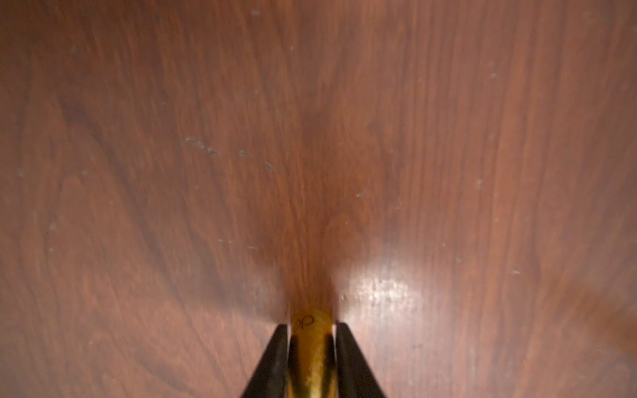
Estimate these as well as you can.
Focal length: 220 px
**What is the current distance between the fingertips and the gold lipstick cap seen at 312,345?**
0.6 inches.

